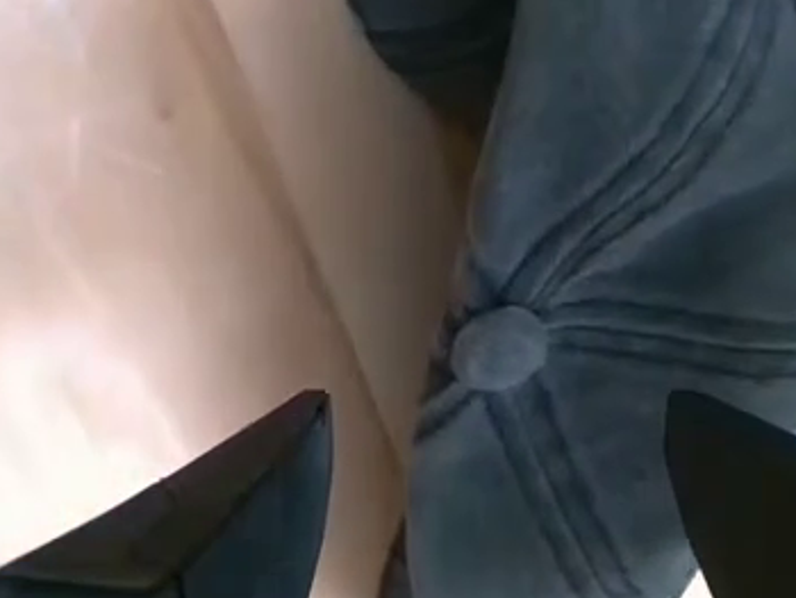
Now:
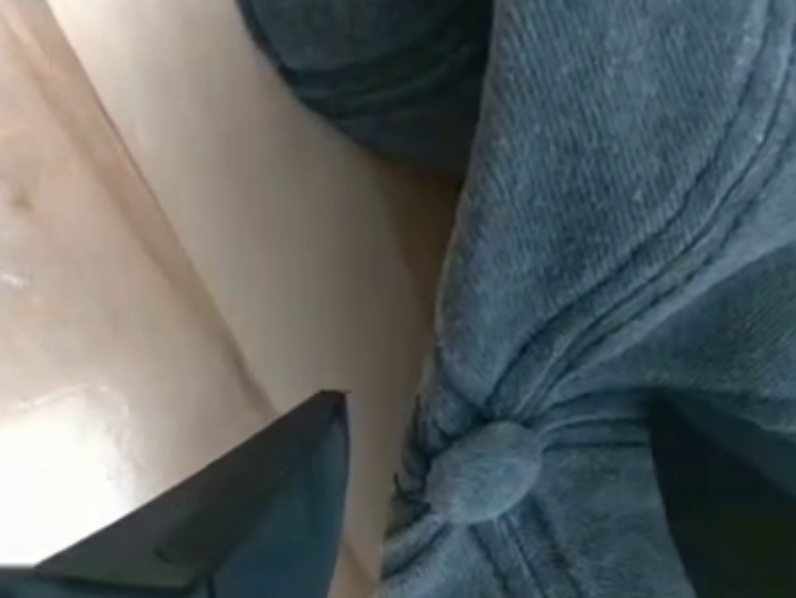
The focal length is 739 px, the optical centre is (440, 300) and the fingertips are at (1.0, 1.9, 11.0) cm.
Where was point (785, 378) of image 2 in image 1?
[753, 303]
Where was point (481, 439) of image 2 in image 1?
[497, 317]
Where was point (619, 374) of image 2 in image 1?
[616, 286]
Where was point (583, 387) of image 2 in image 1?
[585, 293]
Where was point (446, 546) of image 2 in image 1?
[466, 415]
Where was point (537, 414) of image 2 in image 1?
[546, 308]
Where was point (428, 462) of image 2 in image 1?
[454, 333]
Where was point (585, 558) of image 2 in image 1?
[584, 445]
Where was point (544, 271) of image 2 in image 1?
[552, 179]
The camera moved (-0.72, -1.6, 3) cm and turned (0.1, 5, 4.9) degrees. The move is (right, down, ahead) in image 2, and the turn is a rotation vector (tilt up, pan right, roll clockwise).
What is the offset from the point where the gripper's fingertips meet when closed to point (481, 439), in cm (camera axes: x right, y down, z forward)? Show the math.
Same point in image 1: (497, 317)
Lens distortion: small
Without the rotation = (497, 317) rotated by (-0.1, -5, -4.9) degrees = (434, 316)
Shift in y = 316 - 439 = -123 px
Pixels from centre = 316 - 300 = 16 px
Depth = (focal length * move down - pixels from centre * move ahead) / shift = (739 * (-1.6) - 16 * 3) / (-123) = (-1182.4 - 48) / (-123) = -1230.4 / (-123) = 10.0 cm
Right of the camera = (x - centre x) * depth / focal length = (481 - 440) * 10.0 / 739 = 0.6 cm
Down from the camera = (y - centre y) * depth / focal length = (439 - 300) * 10.0 / 739 = 1.9 cm
Offset = (right, down, depth) - fingertips = (0.6, 1.9, 10.0) - (1.0, 1.9, 11.0) = (-0.4, 0.0, -1.0) cm
Between the fingers? yes
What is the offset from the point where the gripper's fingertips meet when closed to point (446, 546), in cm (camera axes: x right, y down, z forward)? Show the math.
Same point in image 1: (466, 415)
Lens distortion: small
Without the rotation = (466, 415) rotated by (-0.1, -5, -4.9) degrees = (411, 416)
Shift in y = 416 - 546 = -130 px
Pixels from centre = 416 - 300 = 116 px
Depth = (focal length * move down - pixels from centre * move ahead) / shift = (739 * (-1.6) - 116 * 3) / (-130) = (-1182.4 - 348) / (-130) = -1530.4 / (-130) = 11.8 cm
Right of the camera = (x - centre x) * depth / focal length = (446 - 440) * 11.8 / 739 = 0.1 cm
Down from the camera = (y - centre y) * depth / focal length = (546 - 300) * 11.8 / 739 = 3.9 cm
Offset = (right, down, depth) - fingertips = (0.1, 3.9, 11.8) - (1.0, 1.9, 11.0) = (-0.9, 2.0, 0.8) cm
Between the fingers? no
